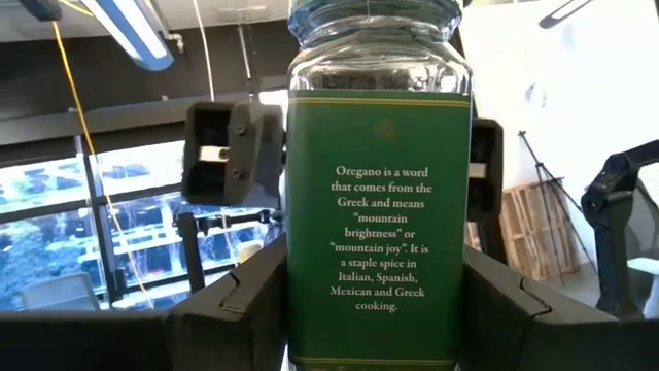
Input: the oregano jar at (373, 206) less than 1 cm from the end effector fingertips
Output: No.
